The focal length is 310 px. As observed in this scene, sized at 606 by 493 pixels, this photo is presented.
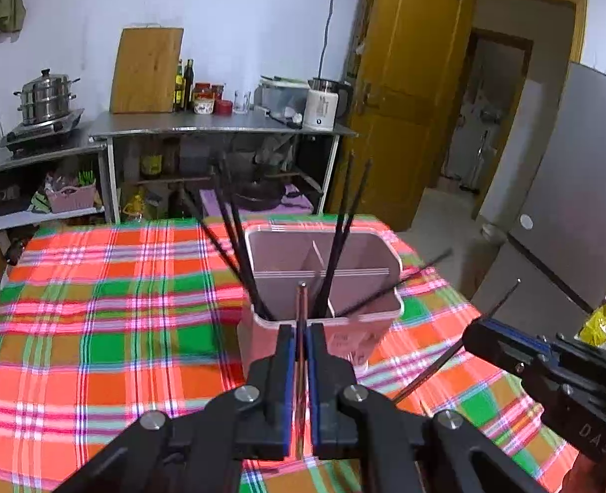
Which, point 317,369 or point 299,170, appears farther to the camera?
point 299,170

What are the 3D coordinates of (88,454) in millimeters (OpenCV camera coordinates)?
(-198, 190, 179)

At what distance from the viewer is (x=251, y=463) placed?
22.5cm

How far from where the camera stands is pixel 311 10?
1.328 m

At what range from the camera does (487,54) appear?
8.113ft

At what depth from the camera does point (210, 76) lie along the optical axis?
1338mm

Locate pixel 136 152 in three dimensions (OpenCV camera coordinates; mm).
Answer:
(-792, -455, 1259)

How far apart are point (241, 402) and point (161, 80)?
1528 mm

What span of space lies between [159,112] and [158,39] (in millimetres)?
374

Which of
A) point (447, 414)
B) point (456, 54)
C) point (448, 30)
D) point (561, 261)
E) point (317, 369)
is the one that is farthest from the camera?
point (456, 54)

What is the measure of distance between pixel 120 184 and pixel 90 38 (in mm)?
784

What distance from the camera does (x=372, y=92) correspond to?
55.38 inches

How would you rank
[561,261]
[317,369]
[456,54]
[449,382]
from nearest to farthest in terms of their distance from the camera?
1. [317,369]
2. [449,382]
3. [561,261]
4. [456,54]

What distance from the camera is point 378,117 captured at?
1518 mm

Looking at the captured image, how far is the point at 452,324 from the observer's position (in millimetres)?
422

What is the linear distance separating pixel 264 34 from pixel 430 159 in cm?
134.1

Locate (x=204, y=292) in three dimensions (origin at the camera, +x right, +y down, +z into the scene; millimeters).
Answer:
(-130, 61, 387)

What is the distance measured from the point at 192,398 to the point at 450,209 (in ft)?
10.278

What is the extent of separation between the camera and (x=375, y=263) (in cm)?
32.4

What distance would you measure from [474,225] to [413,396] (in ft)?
9.435

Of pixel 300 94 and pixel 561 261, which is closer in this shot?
pixel 561 261

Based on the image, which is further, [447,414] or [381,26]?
[381,26]

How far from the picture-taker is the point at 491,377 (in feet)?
1.108
